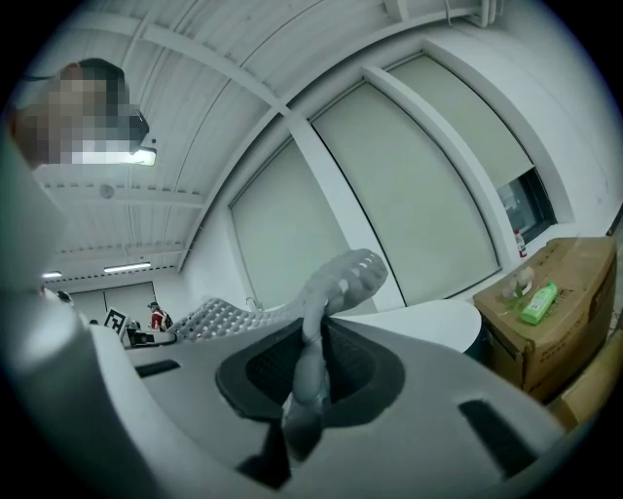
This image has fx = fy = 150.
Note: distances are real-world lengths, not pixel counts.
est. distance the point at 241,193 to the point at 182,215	152 cm
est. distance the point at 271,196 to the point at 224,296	187 cm
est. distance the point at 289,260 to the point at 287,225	38 cm
